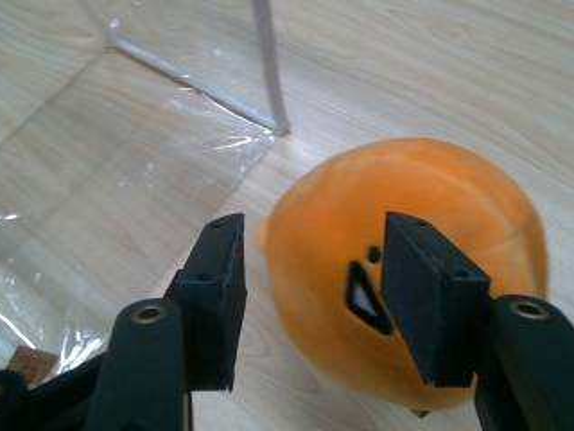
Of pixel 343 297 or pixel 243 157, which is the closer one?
pixel 343 297

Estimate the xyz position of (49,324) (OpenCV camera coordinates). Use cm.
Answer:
(-16.4, 7.5, 26.4)

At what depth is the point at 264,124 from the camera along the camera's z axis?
0.311 metres

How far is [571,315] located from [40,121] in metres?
0.424

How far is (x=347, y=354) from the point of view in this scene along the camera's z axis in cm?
14.8

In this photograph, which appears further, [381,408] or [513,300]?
[381,408]

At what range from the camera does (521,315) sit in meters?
0.066

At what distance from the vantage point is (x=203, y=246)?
3.40 inches

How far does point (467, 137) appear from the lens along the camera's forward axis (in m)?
0.292

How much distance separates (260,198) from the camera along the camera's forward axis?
0.942ft

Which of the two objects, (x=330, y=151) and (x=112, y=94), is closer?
(x=330, y=151)

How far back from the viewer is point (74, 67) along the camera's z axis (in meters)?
0.353

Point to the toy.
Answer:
[402, 207]

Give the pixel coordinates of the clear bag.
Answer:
(81, 162)

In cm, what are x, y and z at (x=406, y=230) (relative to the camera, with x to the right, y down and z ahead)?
(2.8, 0.4, 9.1)

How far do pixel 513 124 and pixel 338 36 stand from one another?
16.0 cm

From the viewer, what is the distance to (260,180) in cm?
29.3

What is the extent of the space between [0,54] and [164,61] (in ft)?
0.549

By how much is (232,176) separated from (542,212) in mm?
219
